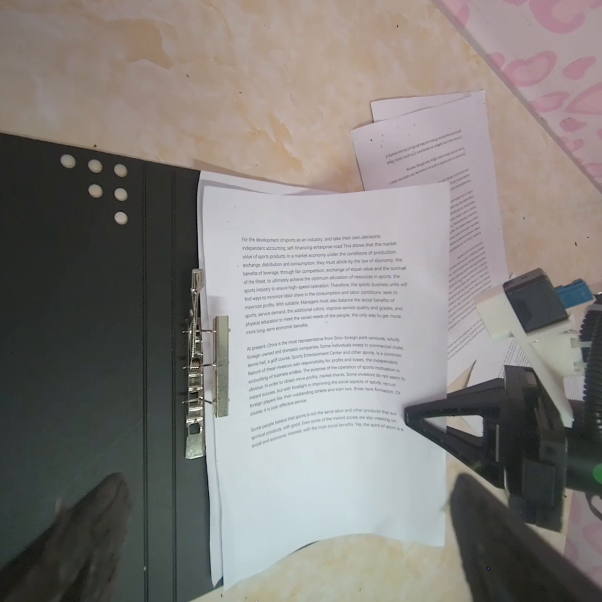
tool tip to the sheet at <327, 291>, distance please
Measure in mm.
230
